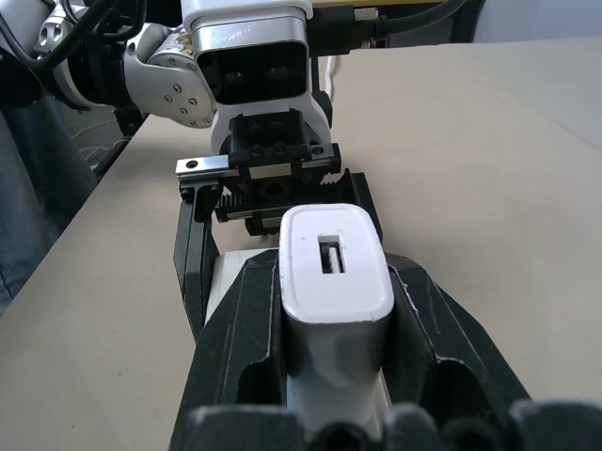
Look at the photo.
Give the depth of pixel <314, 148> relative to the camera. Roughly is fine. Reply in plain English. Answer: Roughly 170 millimetres.
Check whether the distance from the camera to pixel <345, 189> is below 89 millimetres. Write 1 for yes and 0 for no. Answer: 0
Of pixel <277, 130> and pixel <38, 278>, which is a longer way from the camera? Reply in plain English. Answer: That's pixel <38, 278>.
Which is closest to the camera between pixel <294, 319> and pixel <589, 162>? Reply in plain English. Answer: It's pixel <294, 319>.
